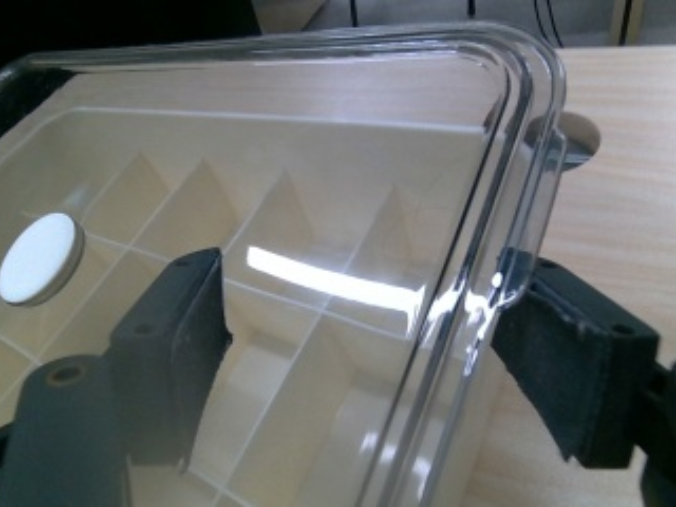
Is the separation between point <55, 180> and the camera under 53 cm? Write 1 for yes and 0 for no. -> 1
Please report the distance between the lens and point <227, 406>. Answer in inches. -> 8.0 in.
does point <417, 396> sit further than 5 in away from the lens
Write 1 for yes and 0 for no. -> 0
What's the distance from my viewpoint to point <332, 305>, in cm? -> 16.9 cm.
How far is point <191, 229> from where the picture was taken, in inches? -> 9.6 in.
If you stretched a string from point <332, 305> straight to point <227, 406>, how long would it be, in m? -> 0.077 m.
